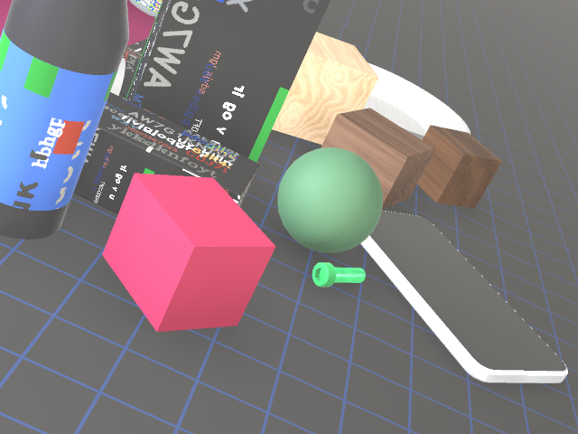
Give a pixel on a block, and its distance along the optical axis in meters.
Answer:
[186, 252], 0.362 meters

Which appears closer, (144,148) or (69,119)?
(69,119)

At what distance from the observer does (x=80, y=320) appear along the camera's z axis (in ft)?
1.19

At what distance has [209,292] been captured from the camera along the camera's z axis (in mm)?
380

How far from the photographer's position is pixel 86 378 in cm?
33.4

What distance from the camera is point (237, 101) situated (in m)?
0.48

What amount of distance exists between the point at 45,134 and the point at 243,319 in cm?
11.9

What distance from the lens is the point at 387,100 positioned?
798 mm

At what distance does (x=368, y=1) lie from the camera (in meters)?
1.18

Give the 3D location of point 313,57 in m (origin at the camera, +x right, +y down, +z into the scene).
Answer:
(0.017, -0.106, 0.611)

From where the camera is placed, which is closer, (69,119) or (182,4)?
(69,119)

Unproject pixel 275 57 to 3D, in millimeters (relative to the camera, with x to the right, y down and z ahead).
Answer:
(-7, -81, 467)

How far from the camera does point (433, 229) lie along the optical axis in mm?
577

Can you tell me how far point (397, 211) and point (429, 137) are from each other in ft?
0.26

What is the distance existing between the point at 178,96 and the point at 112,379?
0.18m

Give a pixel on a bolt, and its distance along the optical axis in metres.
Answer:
(336, 275), 0.467 metres

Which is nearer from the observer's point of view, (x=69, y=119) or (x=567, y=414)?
(x=69, y=119)

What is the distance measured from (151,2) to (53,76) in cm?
36.6

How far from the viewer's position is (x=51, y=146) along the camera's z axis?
0.37 meters
